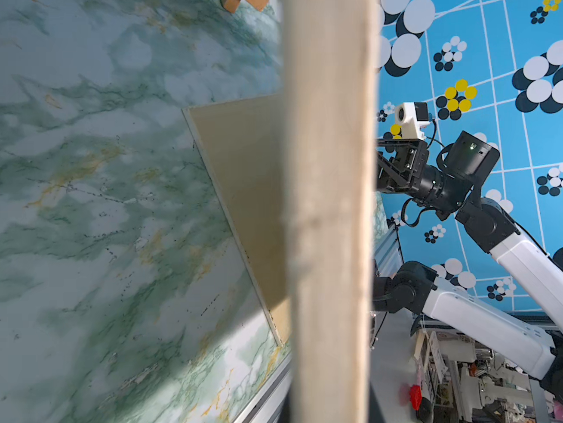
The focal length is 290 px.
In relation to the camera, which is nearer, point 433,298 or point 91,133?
point 91,133

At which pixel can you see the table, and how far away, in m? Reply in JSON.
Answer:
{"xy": [54, 224], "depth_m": 0.238}

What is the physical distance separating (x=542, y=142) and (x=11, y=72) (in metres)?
0.85

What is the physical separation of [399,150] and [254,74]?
23.9cm

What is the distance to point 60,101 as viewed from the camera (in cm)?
24.8

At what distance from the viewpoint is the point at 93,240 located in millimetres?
256

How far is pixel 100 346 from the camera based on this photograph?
252 mm

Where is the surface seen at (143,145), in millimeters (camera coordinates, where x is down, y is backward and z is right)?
(-60, -293, -127)

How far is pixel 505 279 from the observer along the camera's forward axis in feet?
2.28

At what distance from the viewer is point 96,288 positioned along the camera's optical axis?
253 millimetres

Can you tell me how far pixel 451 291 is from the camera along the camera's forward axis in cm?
46.7

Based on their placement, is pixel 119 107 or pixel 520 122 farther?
pixel 520 122

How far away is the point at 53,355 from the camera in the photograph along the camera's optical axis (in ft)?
0.76

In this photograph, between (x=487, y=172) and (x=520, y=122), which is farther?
(x=520, y=122)

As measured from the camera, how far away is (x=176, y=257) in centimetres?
30.7

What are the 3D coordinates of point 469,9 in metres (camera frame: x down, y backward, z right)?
(-0.452, -0.610, 0.447)

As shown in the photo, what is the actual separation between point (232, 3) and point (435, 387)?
1.17 metres

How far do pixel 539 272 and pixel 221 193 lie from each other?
458mm
